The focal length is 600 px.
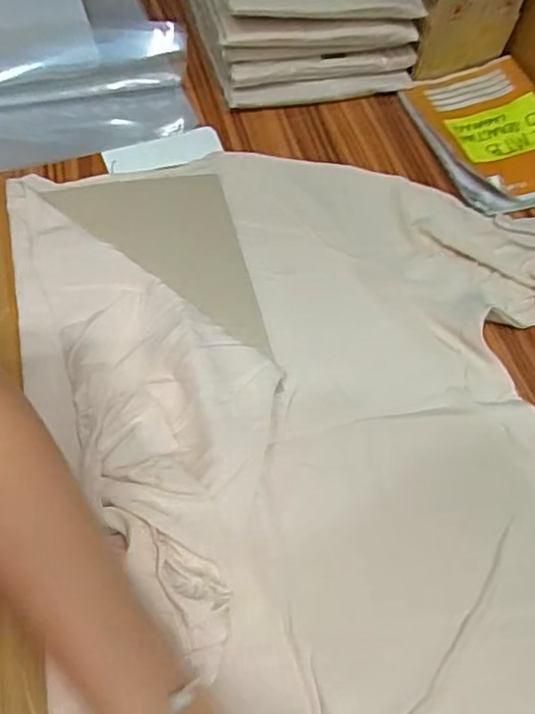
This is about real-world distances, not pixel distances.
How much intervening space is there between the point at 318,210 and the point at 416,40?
24.3cm

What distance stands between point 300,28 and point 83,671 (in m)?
0.605

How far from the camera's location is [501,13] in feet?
2.246

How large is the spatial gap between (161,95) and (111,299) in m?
0.292

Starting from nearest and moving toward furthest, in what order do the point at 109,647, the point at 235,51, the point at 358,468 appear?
the point at 109,647
the point at 358,468
the point at 235,51

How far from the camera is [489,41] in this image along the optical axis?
710mm

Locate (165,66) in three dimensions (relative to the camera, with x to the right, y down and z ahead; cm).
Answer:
(-11.1, -31.3, 66.4)

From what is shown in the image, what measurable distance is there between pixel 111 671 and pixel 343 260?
0.415 m

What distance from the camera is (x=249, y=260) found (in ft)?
1.848

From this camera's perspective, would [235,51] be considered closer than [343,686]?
No

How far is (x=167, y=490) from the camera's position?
0.403 metres

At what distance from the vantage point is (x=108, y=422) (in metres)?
0.431

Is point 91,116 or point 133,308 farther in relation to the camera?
point 91,116

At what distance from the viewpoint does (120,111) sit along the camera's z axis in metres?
0.677

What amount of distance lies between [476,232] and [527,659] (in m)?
0.378

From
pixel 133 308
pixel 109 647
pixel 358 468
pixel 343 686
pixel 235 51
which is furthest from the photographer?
pixel 235 51

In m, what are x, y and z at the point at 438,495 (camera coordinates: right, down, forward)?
(0.129, 0.105, 0.451)

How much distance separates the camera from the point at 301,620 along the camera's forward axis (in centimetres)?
39.3

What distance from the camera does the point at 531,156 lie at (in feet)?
2.187

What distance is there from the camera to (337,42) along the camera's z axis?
64.9 centimetres

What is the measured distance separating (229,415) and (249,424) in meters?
0.018

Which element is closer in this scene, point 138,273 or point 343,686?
point 343,686

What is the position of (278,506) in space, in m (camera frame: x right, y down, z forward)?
(0.008, 0.109, 0.429)
